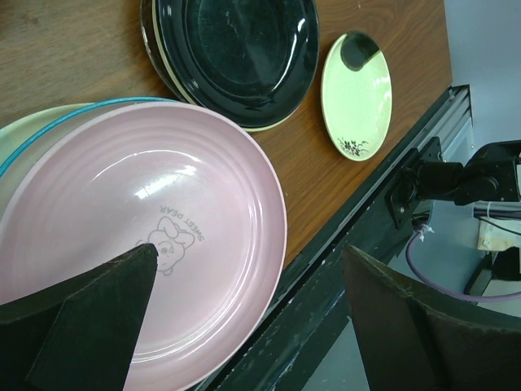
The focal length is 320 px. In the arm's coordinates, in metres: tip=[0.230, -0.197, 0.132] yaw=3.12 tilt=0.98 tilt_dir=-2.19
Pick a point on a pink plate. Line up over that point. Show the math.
Pink plate: pixel (213, 204)
Spot straight below the gripper: (161, 222)
Error right in the picture: about 0.044 m
Error up in the picture: about 0.010 m
Picture right, in the arm's axes = (cos(yaw), sin(yaw)) = (cos(3.12), sin(3.12)) = (-1.000, 0.022)
Picture up, in the arm's axes = (-sin(yaw), cos(yaw)) = (-0.022, -1.000)
Move = error right * picture right + error up * picture up = 0.044 * (-1.000, 0.022) + 0.010 * (-0.022, -1.000) = (-0.044, -0.009) m
Goal = tip + move = (0.230, -0.197) + (-0.044, -0.009) = (0.186, -0.206) m
Length of the move = sqrt((-0.044)^2 + (-0.009)^2) = 0.045 m
Lined up to begin with (within 0.02 m)? 0.045 >= 0.02, so no
